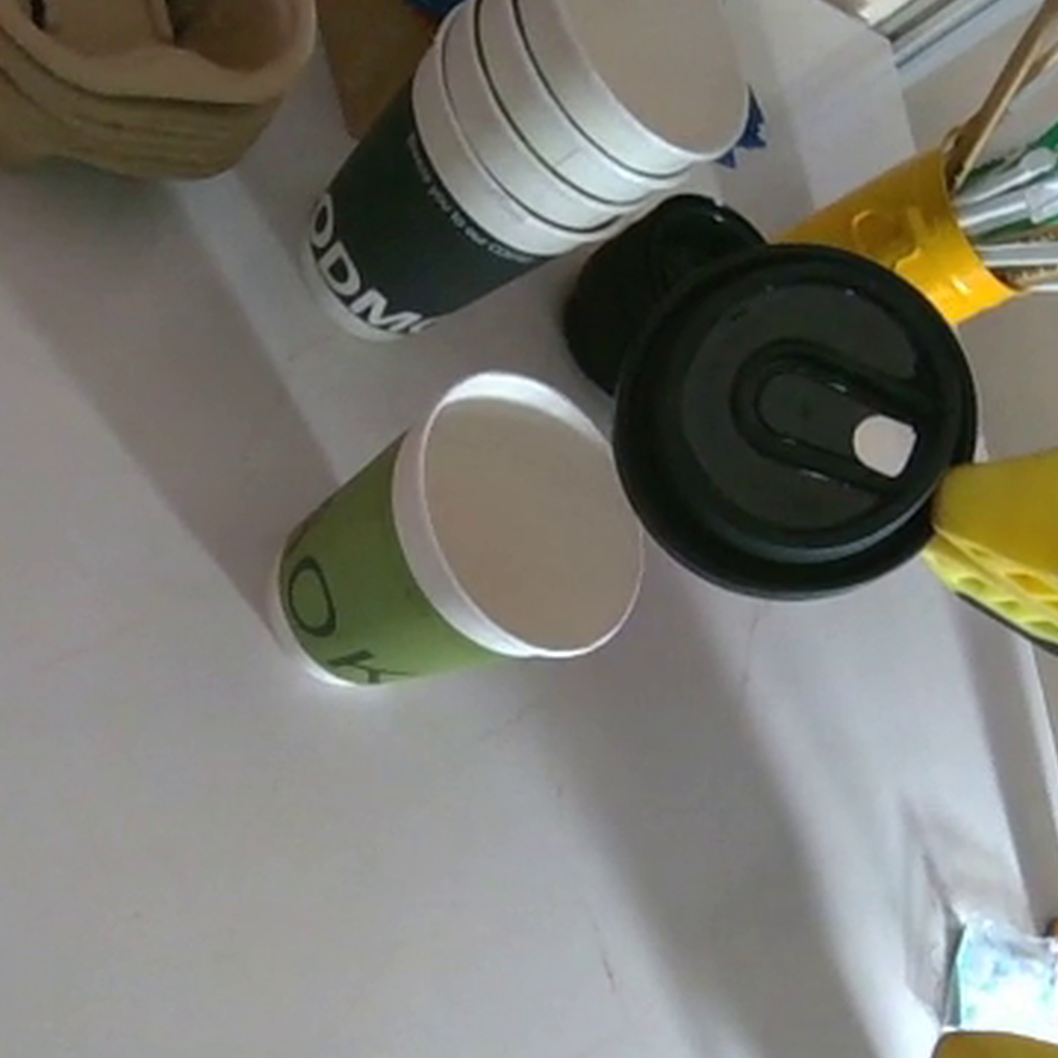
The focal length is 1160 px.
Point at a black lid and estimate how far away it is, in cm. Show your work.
Location: (794, 343)
Endpoints: (710, 575), (876, 266)
Apparent size = √((876 − 710)² + (575 − 266)²) = 351 px
True size ≈ 8.6 cm
Distance = focal length × true size / apparent size = 1160 × 8.6 / 351 = 28.4 cm
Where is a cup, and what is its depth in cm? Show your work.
Location: (478, 546)
Endpoints: (372, 460), (543, 655)
Apparent size = √((543 − 372)² + (655 − 460)²) = 259 px
True size ≈ 7.7 cm
Distance = focal length × true size / apparent size = 1160 × 7.7 / 259 = 34.5 cm
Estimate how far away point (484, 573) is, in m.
0.326
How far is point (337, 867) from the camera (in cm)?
40.3
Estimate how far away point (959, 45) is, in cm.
83.3
